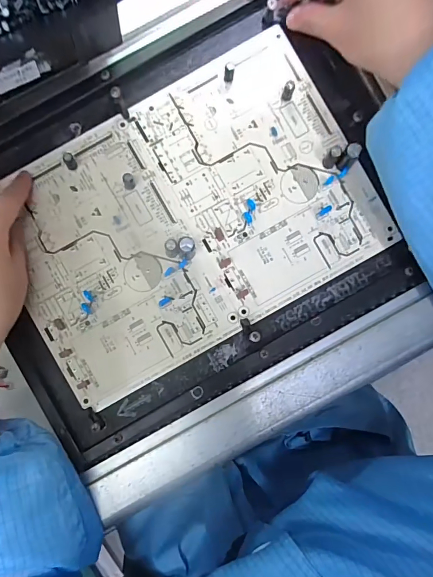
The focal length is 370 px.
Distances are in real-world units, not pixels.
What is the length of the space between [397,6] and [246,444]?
11.90 inches

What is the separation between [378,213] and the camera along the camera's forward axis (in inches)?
12.52

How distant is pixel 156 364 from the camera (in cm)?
28.2

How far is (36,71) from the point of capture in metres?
0.266

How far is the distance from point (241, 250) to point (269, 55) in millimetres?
160

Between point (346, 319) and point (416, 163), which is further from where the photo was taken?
point (346, 319)

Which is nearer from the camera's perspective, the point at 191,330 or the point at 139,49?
the point at 191,330

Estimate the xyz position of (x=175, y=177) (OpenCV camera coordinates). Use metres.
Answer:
(-0.035, -0.085, 0.314)

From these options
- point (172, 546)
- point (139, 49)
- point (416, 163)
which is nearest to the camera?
point (416, 163)

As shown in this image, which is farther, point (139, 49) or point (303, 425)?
point (303, 425)

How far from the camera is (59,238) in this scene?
29.8 cm

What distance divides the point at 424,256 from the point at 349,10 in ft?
0.564

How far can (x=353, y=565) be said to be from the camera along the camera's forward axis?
0.186 m

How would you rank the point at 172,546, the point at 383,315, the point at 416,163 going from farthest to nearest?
the point at 172,546
the point at 383,315
the point at 416,163

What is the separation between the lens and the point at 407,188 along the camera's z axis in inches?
10.65

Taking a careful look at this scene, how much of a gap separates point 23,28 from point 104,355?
0.240 metres

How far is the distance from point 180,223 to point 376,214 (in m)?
0.157

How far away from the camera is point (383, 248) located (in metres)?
0.313

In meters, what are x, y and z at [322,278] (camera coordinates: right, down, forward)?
(0.082, -0.004, 0.305)

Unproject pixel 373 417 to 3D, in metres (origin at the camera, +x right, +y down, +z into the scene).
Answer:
(0.185, 0.157, 0.431)

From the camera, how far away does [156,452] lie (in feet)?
0.851

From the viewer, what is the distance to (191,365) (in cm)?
28.5

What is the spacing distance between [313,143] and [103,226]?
0.181 meters
